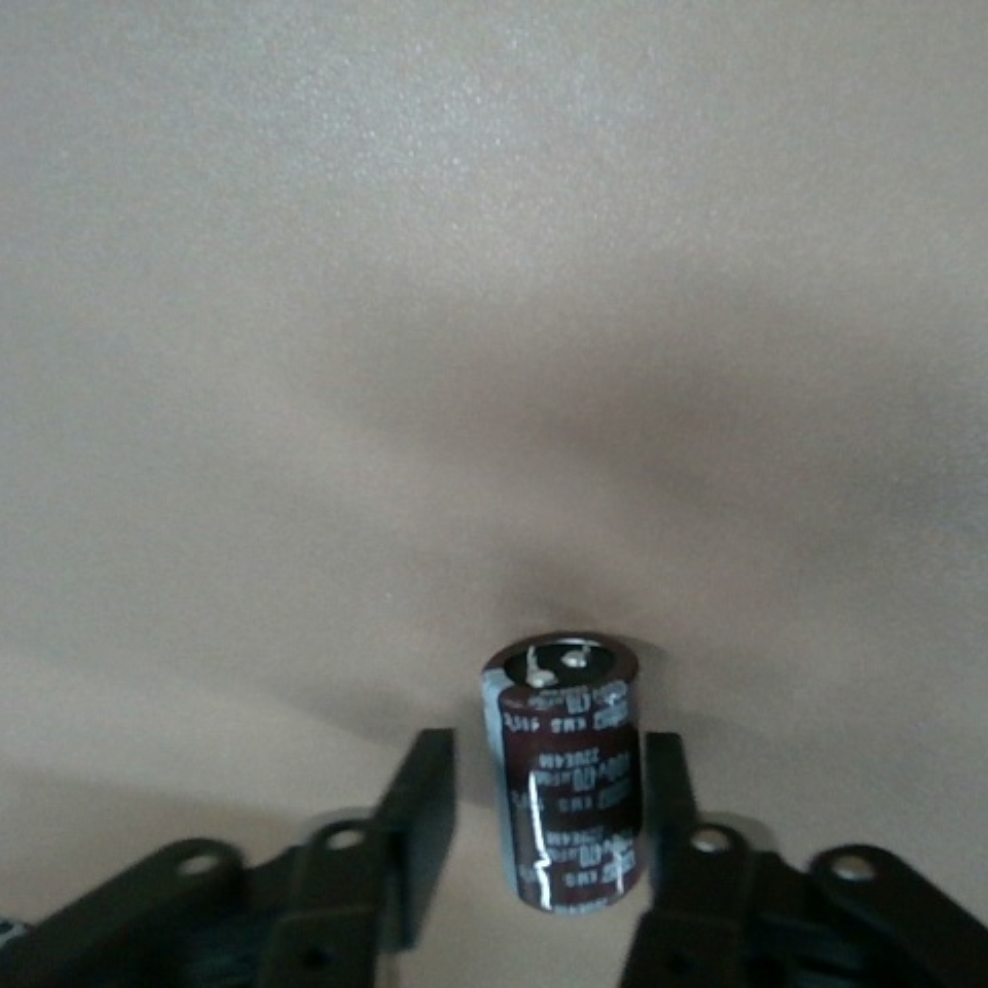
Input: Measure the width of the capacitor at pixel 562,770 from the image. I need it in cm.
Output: 2.7 cm, roughly.
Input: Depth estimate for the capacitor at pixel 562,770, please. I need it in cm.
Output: Its depth is about 13.9 cm.
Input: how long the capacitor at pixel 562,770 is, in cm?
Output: around 5.0 cm
